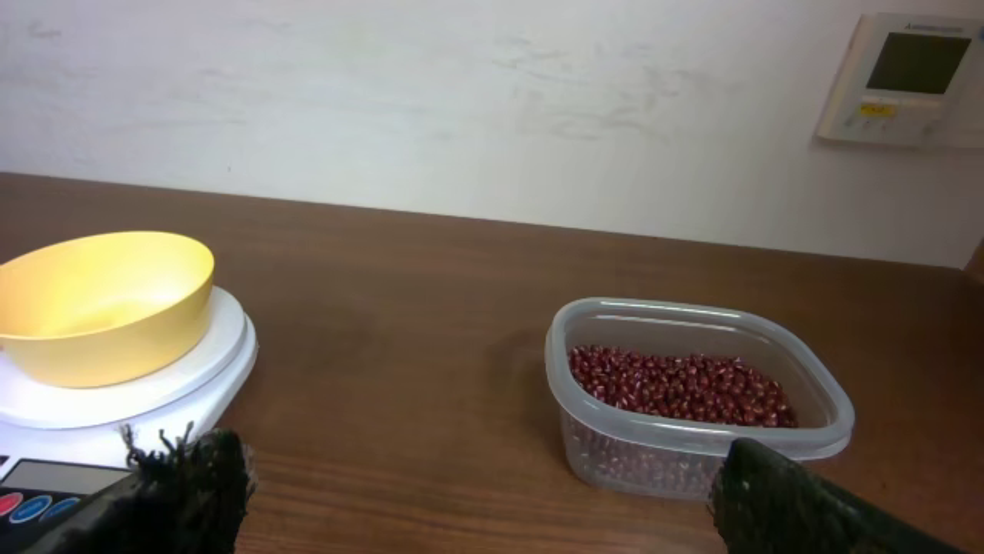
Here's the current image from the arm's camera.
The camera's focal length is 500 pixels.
Which one is less far from the gripper tips: the blue MODE button @ (28, 510) or the pale-yellow bowl @ (103, 293)? I'd say the blue MODE button.
Would moving the gripper 0.3 m in its pointing direction leave it still before the scale @ (63, 451)? no
If you want to line up with the scale @ (63, 451), is it a left or a right move? Left, I think.
